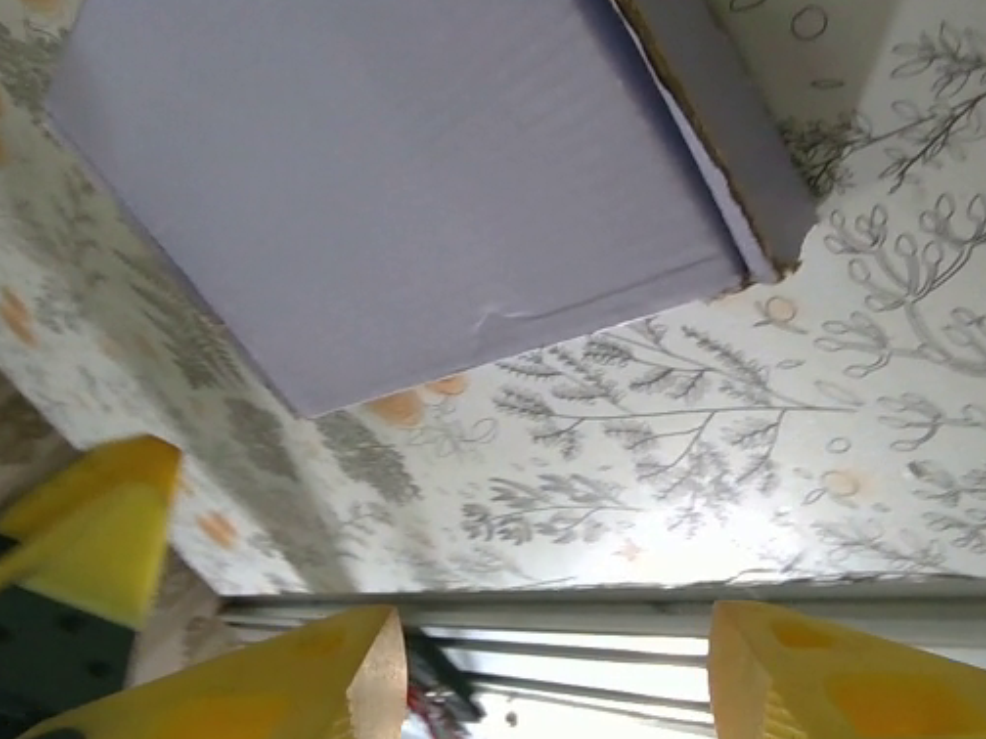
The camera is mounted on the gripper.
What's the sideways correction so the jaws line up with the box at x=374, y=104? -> left: 37 mm
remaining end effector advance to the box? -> about 97 mm
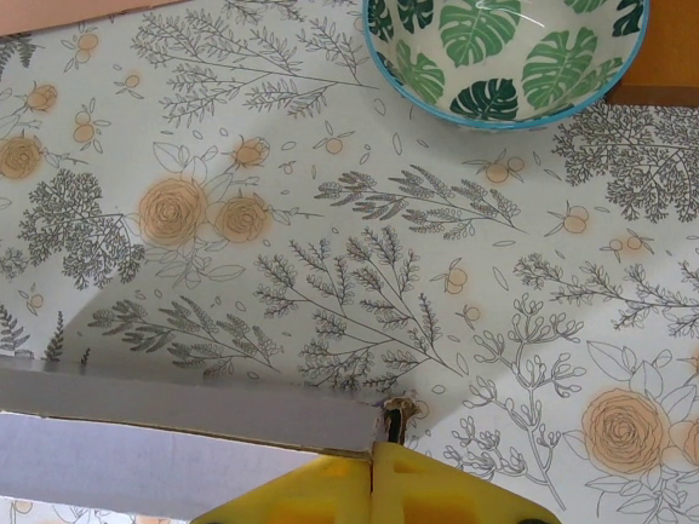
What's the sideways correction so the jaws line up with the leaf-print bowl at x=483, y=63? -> right: 64 mm
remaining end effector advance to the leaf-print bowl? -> about 209 mm
